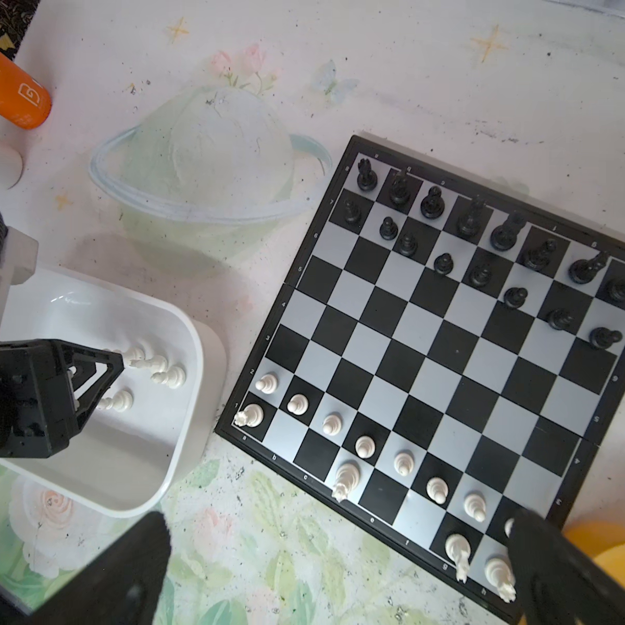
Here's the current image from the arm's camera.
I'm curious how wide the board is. 28.0cm
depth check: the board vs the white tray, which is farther the white tray
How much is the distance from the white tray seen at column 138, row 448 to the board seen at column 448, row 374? 30.3cm
